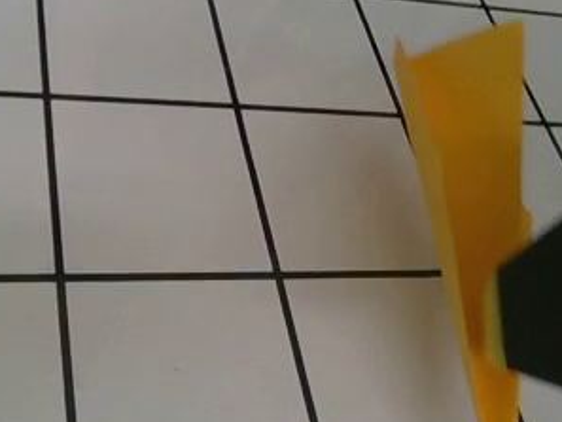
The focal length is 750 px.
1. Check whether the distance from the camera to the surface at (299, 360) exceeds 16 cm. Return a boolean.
True
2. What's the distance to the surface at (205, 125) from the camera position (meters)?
The surface at (205, 125) sits 0.381 m from the camera.
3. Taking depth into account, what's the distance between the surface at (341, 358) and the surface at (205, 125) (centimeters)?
The distance from the surface at (341, 358) to the surface at (205, 125) is 13.3 cm.
